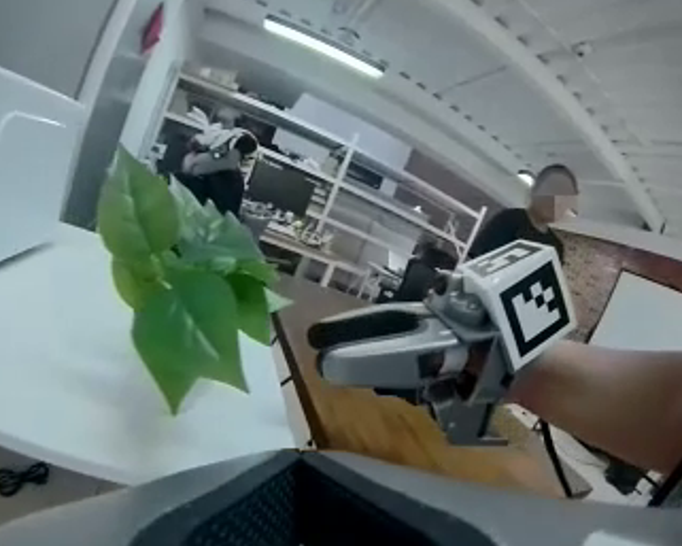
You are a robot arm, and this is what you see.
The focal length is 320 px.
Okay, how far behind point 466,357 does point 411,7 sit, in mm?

About 2059 millimetres.

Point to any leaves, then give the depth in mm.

179,283, 174 millimetres

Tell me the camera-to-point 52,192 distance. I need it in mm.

About 389 millimetres.

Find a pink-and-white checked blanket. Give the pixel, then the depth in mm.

Pink-and-white checked blanket not found.

